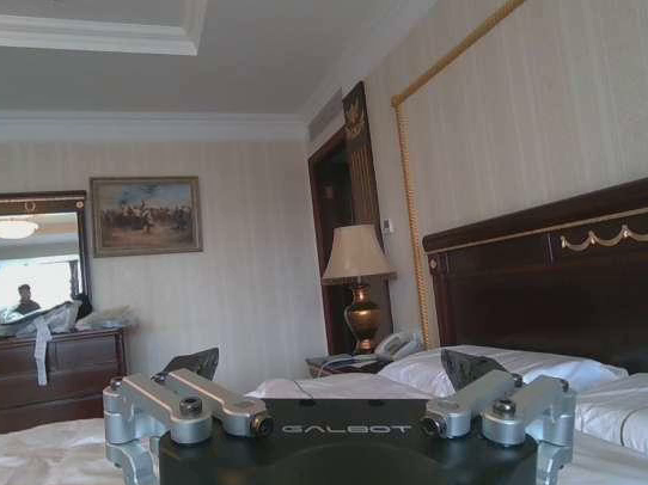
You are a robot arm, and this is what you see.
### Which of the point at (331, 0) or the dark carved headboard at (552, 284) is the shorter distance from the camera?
the dark carved headboard at (552, 284)

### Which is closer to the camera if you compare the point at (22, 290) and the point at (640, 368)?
the point at (640, 368)

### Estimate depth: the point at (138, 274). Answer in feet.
11.5 ft

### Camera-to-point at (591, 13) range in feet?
4.9 ft

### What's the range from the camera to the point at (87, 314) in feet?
10.6 ft

